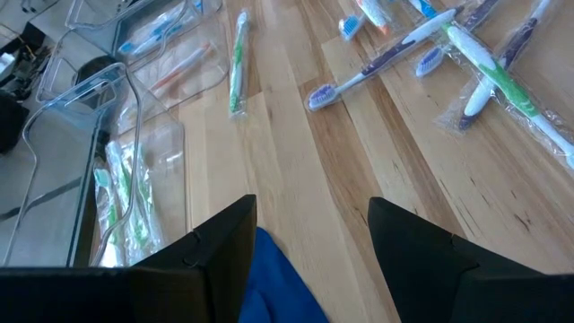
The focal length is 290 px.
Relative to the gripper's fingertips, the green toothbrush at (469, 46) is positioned 15 cm to the right, 7 cm up and 18 cm forward.
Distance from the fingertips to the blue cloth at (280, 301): 17 cm.
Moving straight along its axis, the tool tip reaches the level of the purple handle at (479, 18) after 21 cm.
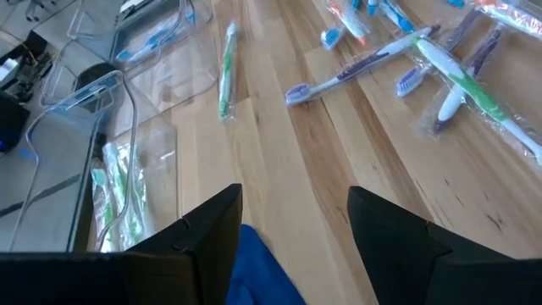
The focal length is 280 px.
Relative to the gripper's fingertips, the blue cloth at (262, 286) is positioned 2 cm to the left, 14 cm down and 10 cm forward.
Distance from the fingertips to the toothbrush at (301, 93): 24 cm.
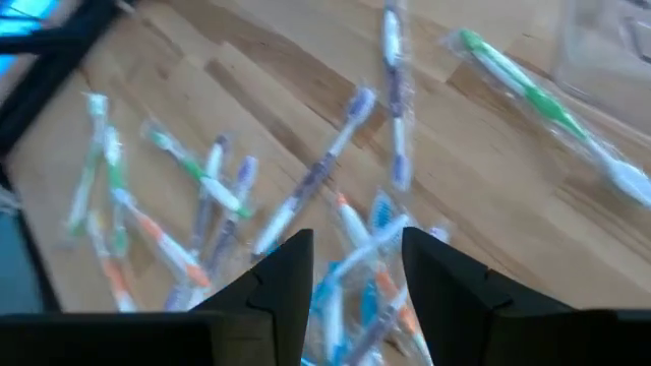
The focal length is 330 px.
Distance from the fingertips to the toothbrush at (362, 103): 21 cm.
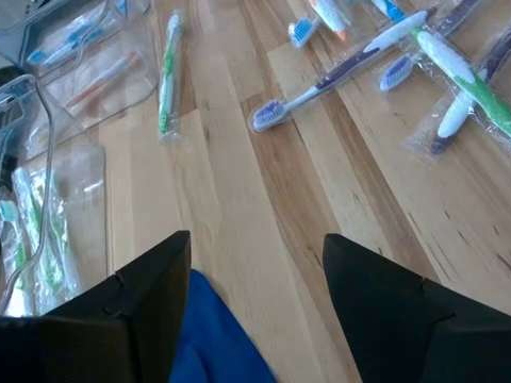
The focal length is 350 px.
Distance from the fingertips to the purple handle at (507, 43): 27 cm.
